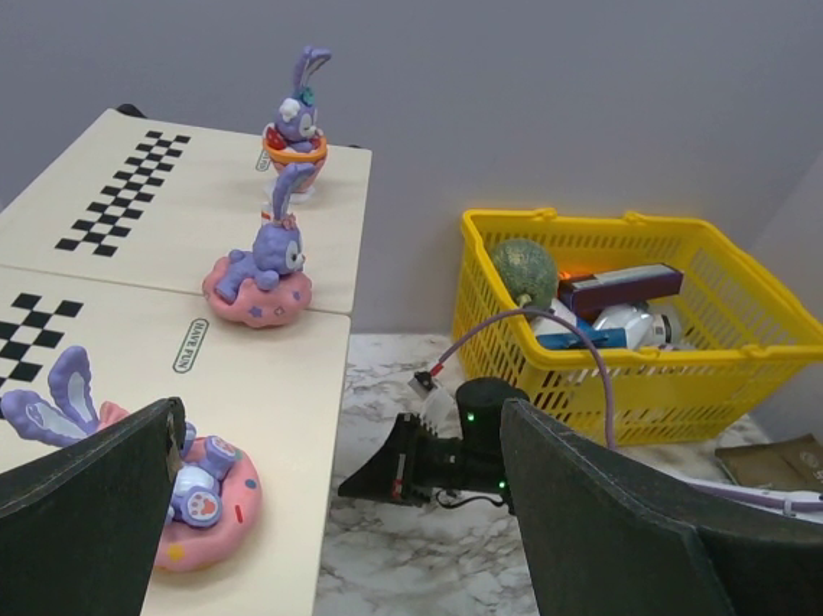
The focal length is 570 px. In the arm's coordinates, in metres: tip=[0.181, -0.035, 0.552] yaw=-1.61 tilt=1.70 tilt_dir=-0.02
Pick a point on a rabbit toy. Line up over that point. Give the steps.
Rabbit toy: pixel (195, 494)
Spot straight below the gripper: (309, 599)
Error right in the image ≈ -0.048 m
Error up in the image ≈ 0.025 m
Image right, in the arm's axes = (cos(yaw), sin(yaw)) = (cos(-1.61), sin(-1.61)) = (-0.039, -0.999)
Image up, in the arm's axes = (-sin(yaw), cos(yaw)) = (0.999, -0.039)
Move = error right · image right + error up · image up = -0.048 · (-0.039, -0.999) + 0.025 · (0.999, -0.039) = (0.027, 0.047) m
Goal = tip + move = (0.181, -0.035) + (0.027, 0.047) = (0.208, 0.012) m
Length of the move = √(0.027² + 0.047²) = 0.054 m
Lined up before moving (within 0.02 m)? 0.054 ≥ 0.02, so no
